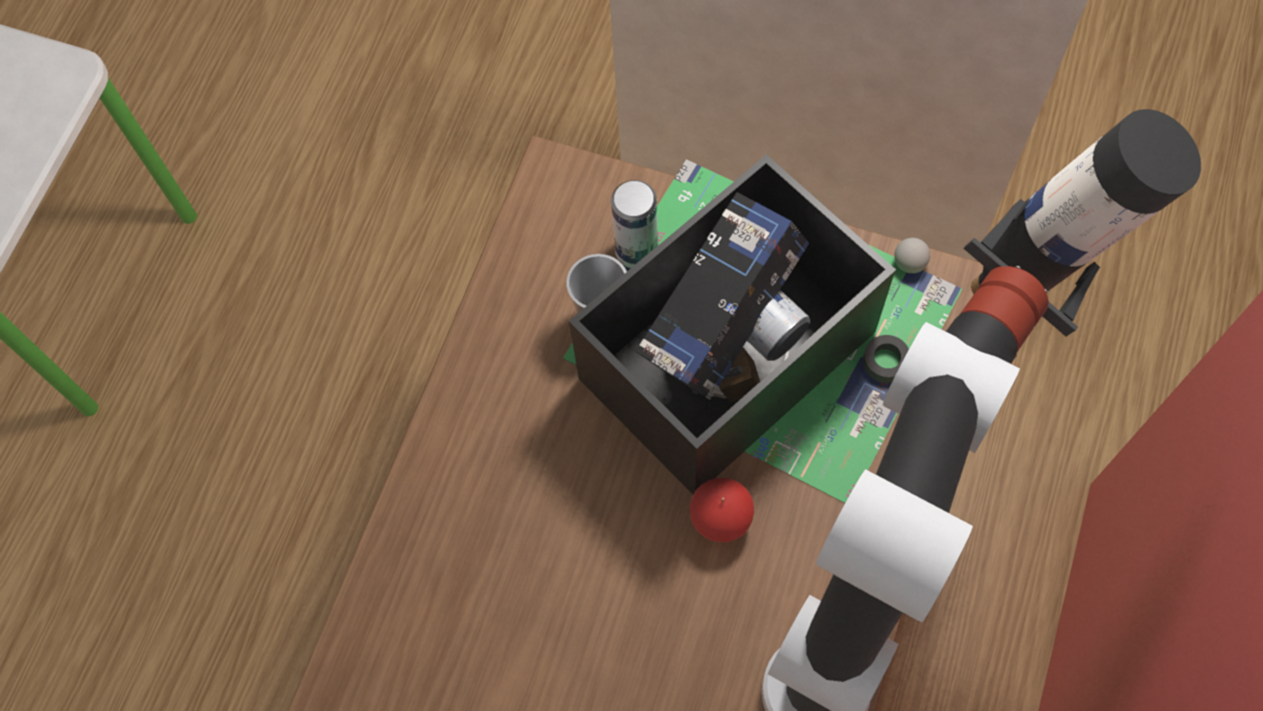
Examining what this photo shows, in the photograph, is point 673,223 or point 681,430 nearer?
point 681,430

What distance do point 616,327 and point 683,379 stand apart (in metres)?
0.174

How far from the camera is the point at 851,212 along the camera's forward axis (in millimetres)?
2386

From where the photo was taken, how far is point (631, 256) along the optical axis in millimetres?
1722

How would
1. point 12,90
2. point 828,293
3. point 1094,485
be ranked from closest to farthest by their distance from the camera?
point 828,293, point 12,90, point 1094,485

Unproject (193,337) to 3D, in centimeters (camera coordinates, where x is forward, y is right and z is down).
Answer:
(243.0, -74.4, -3.0)

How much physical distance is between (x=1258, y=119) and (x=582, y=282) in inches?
58.44

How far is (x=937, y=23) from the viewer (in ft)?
6.142

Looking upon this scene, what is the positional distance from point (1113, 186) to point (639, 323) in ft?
1.933

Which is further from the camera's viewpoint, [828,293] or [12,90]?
[12,90]

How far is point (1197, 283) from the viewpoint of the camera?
7.925 feet

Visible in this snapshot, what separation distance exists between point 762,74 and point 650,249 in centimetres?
51.4

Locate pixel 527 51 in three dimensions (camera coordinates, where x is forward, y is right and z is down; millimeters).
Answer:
(2634, -192, -559)

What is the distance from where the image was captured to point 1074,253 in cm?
140.3

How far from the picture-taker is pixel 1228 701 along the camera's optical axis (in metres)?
1.306

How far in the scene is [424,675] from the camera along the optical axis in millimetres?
1574

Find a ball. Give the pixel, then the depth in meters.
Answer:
[912, 255], 1.708 meters

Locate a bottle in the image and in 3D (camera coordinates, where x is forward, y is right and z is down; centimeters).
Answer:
[1100, 198], at (132.9, 43.5, -14.6)

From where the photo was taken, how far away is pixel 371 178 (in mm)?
2540
